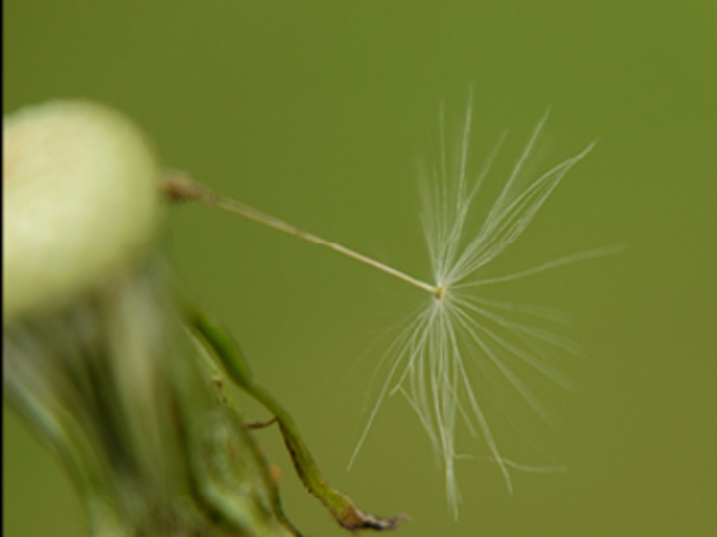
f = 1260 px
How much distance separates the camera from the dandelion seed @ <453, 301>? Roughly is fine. ~4cm.
